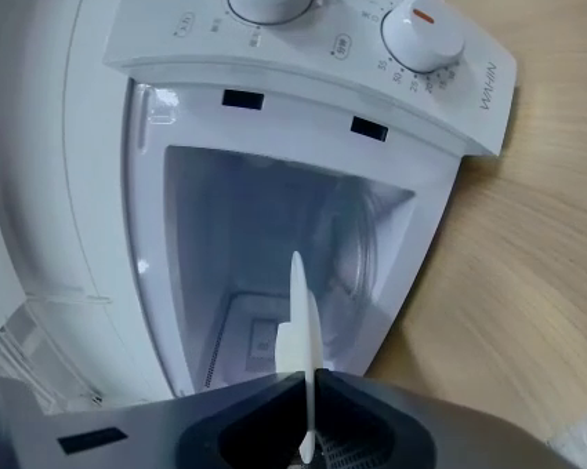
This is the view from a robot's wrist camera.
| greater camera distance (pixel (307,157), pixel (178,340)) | Pixel (178,340) |
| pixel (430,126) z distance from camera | 108 millimeters |
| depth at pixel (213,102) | 112 millimeters |
